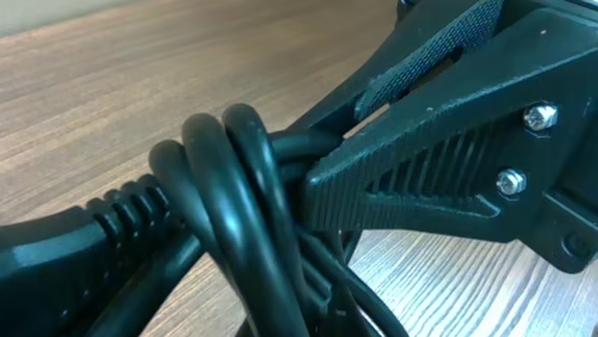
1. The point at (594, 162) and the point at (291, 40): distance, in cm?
About 60.2 centimeters.
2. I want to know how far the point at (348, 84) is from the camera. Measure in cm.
The depth is 11.2 centimeters.
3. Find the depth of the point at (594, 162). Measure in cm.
Roughly 12.8 centimeters from the viewpoint.
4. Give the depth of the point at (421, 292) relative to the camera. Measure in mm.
Around 491 millimeters.
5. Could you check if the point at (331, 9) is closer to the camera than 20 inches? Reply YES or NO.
NO
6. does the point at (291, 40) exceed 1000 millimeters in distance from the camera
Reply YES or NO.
NO
